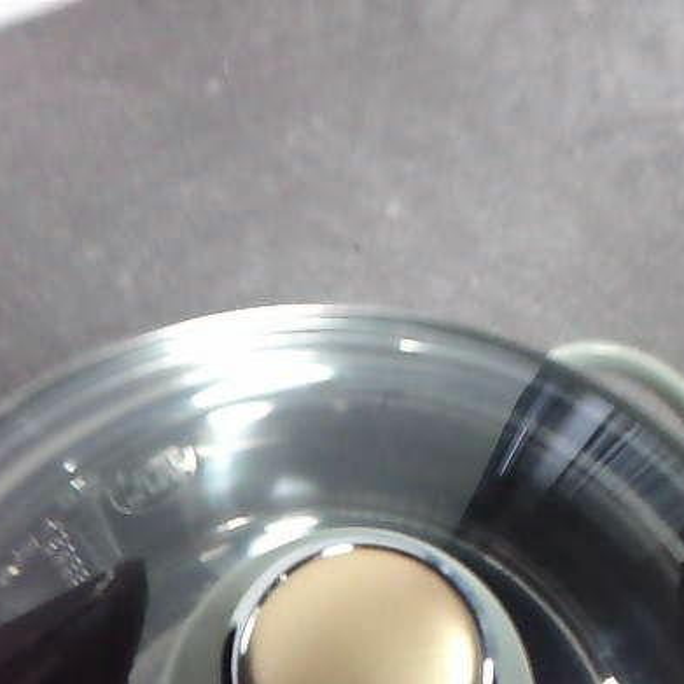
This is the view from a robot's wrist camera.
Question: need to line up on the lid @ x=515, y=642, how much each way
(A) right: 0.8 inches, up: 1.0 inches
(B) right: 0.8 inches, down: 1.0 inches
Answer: B

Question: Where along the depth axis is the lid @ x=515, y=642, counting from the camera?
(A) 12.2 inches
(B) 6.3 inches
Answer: B

